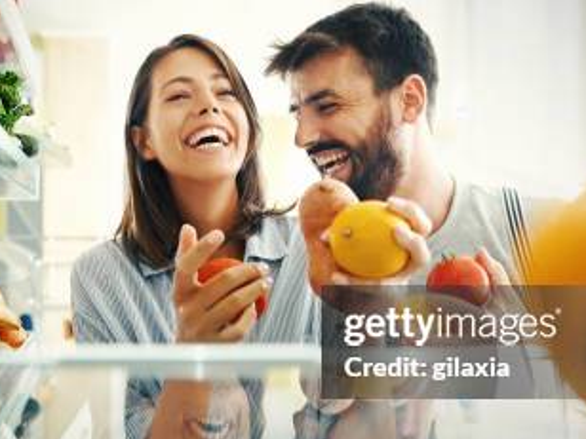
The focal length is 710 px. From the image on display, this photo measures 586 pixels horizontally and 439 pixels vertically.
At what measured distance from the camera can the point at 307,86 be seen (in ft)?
2.97

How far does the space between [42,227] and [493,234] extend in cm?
57

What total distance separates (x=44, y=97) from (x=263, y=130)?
0.90ft

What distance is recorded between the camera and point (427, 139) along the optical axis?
0.93 meters

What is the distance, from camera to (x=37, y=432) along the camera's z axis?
0.79 m

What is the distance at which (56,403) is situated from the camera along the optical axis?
2.71ft

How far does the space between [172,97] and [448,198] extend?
1.21 ft

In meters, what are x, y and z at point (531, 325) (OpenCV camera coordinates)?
(0.29, 0.13, 0.91)

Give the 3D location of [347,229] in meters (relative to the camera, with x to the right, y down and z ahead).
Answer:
(0.07, 0.01, 0.91)

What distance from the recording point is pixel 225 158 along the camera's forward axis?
0.88 meters

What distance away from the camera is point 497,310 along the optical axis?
0.91 m

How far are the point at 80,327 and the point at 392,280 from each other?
393 millimetres

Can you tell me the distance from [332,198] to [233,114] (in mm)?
161

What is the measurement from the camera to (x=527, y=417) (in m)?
0.90

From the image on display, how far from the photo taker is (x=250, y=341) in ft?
2.95

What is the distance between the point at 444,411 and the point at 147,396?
0.36 m

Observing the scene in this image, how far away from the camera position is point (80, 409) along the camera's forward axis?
82 cm

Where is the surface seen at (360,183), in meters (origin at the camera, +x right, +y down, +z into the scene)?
(0.08, -0.05, 0.92)
